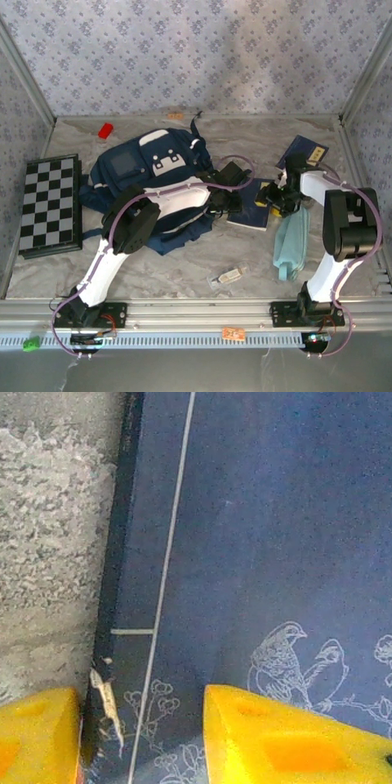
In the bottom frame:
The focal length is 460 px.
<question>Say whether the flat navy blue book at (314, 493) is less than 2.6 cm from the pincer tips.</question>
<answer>nope</answer>
